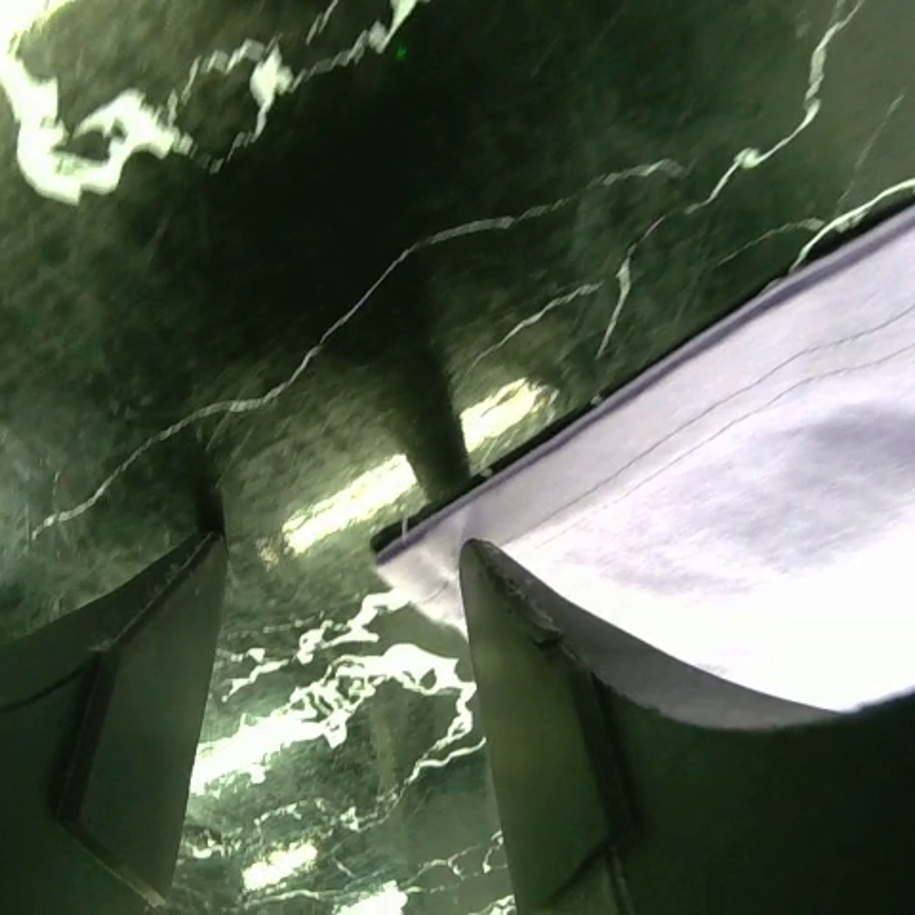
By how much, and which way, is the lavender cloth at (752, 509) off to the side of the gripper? right 8.8cm
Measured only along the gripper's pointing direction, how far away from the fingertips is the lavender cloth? 1.4cm
